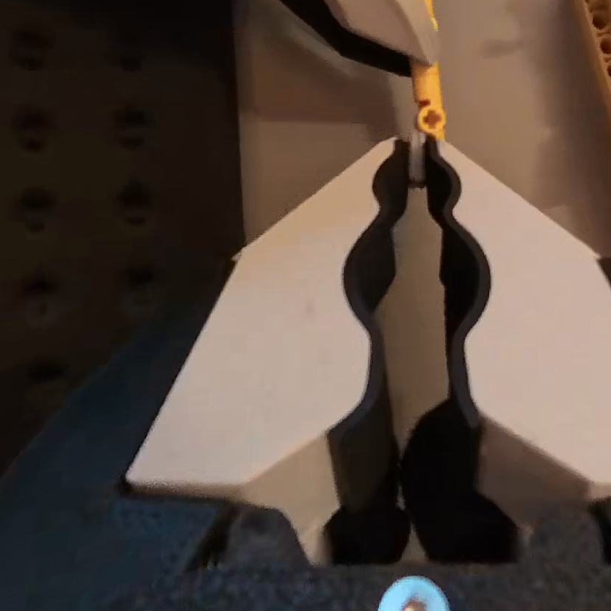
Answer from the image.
1. pixel (259,610) further from lens than pixel (391,508)
(yes/no)
No
2. pixel (343,609) further from lens than pixel (94,183)
(yes/no)
No
3. pixel (139,170) further from lens than pixel (427,96)
(yes/no)
Yes
4. Depth of the dark pegboard at (25,190) from the viewer?
16.9 cm
5. Distance of pixel (552,161) from camera < 10 cm? (yes/no)
No
6. What is the distance between the dark pegboard at (25,190) and pixel (552,161), measured point to point?
14.8 cm
